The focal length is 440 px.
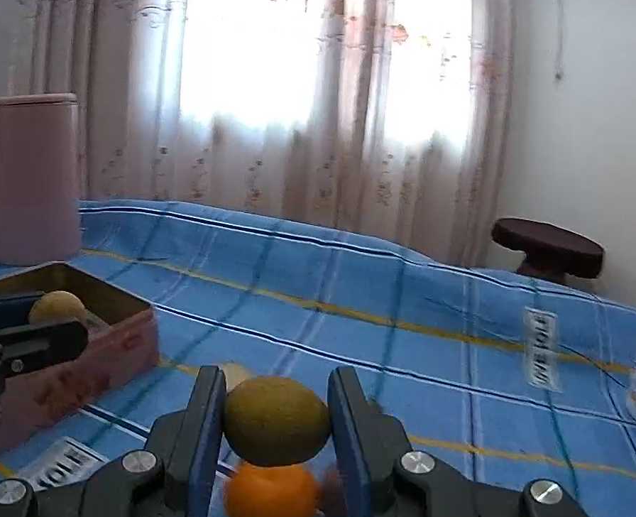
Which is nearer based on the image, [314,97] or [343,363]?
[343,363]

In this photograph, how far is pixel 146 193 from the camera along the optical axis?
1.16 m

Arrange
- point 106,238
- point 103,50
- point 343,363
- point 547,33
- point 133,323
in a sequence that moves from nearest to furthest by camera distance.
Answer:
point 133,323 < point 343,363 < point 106,238 < point 103,50 < point 547,33

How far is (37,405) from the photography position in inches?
8.48

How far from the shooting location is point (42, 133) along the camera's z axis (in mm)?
427

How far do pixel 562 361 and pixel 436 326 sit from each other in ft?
0.45

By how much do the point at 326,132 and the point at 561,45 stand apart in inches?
67.15

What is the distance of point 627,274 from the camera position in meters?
1.95

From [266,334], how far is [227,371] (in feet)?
0.35

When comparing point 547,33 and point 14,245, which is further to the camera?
point 547,33

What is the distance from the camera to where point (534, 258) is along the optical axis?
189.2 cm

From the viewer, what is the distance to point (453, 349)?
0.39 metres

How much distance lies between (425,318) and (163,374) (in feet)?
0.83

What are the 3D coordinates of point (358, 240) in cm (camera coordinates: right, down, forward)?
(4.6, -2.0, 49.0)

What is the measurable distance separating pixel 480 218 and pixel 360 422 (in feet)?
8.15

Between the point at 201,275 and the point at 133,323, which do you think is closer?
the point at 133,323

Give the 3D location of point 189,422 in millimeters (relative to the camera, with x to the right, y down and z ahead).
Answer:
(-27, 35, 86)

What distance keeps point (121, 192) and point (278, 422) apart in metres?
1.14

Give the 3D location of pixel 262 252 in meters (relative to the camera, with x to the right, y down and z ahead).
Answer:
(-0.062, -0.007, 0.492)

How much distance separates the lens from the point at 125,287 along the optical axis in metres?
0.44

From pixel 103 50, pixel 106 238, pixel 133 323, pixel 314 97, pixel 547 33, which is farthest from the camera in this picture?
pixel 547 33

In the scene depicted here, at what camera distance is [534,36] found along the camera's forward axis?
2121 millimetres

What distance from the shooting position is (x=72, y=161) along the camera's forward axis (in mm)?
482
